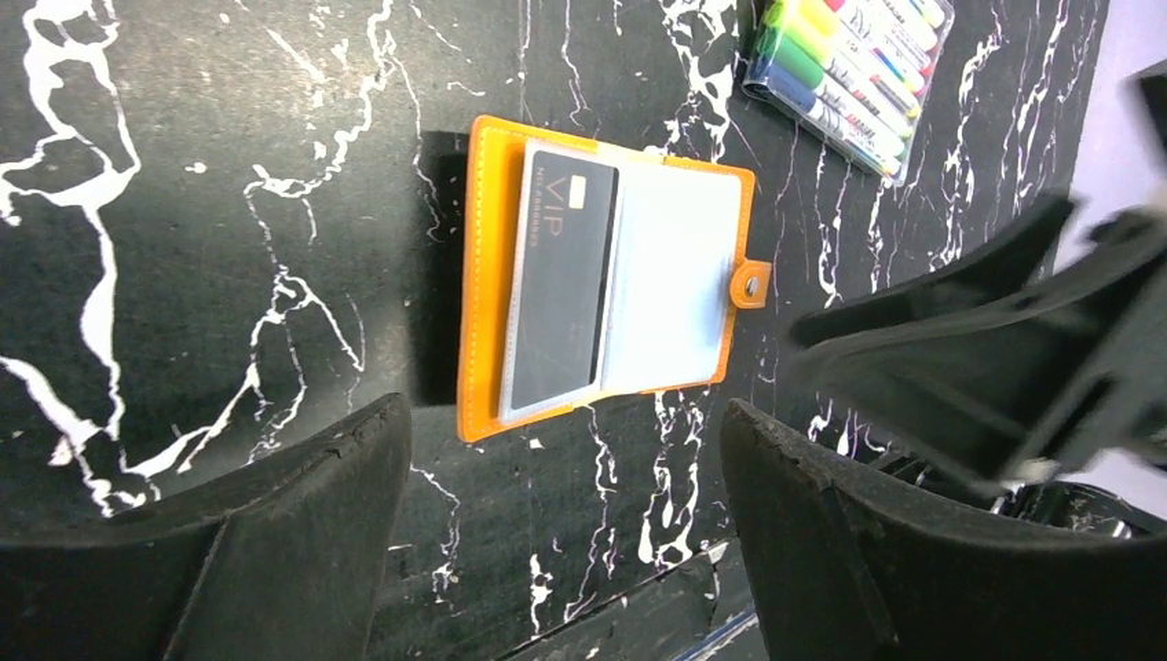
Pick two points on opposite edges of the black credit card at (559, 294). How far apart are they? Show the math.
Real size ≈ 8.5 cm
Edges: (549, 398), (573, 157)
Size in the image = sqrt((573 - 549)^2 + (398 - 157)^2) = 242 px
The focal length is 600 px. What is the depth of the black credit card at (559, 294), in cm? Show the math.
Depth = focal length * real size / size in the image = 600 * 8.5 / 242 = 21.1 cm
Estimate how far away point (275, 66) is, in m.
0.164
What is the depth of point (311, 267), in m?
0.180
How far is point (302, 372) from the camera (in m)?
0.186
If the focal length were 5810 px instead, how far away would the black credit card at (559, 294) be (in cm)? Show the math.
Depth = focal length * real size / size in the image = 5810 * 8.5 / 242 = 204.1 cm
